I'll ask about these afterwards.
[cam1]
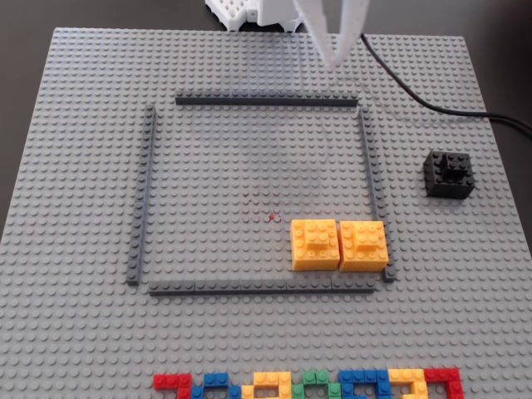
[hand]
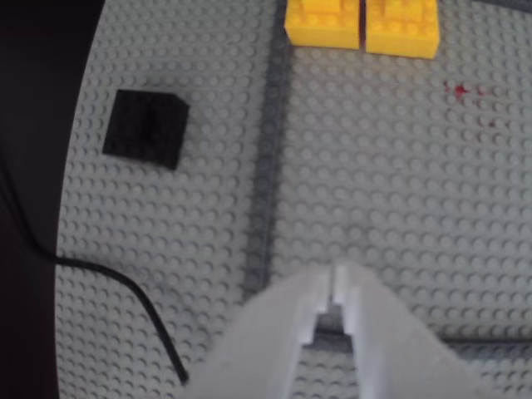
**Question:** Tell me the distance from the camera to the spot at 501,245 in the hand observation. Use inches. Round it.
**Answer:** around 7 inches

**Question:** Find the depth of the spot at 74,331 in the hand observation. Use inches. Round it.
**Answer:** around 9 inches

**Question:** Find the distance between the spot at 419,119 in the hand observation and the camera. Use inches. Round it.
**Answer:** around 8 inches

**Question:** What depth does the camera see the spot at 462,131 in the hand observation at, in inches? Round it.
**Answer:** around 8 inches

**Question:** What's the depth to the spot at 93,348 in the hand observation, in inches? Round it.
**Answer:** around 8 inches

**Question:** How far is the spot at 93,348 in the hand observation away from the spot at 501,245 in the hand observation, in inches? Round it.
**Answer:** around 11 inches

